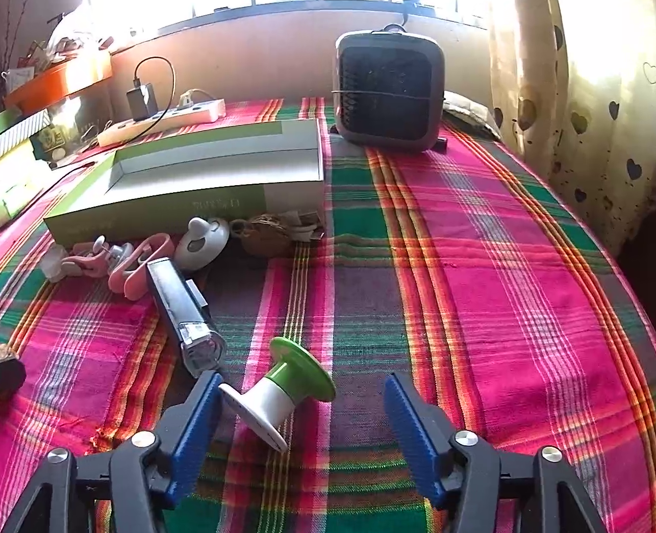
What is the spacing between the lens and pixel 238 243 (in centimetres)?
20.1

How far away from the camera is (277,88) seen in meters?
0.59

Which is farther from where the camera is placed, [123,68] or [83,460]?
[123,68]

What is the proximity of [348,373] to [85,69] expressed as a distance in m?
0.76

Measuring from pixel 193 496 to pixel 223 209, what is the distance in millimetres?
168

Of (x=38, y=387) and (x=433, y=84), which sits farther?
(x=433, y=84)

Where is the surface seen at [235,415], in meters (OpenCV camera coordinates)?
(-0.038, 0.062, 0.116)

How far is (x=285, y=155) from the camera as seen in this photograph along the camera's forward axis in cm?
30.6

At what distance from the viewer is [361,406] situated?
12.1 centimetres

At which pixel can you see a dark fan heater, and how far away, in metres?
[388, 92], 0.279 metres

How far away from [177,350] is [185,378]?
0.070ft

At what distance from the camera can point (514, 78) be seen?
1.230 ft

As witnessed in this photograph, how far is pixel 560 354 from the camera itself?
13.3cm

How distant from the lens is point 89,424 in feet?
0.34

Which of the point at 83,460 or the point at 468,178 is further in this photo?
the point at 468,178

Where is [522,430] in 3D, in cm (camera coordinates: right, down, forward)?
(8.9, 6.9, 10.6)

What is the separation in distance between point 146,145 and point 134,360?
0.27 m

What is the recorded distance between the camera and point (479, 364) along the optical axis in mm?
133
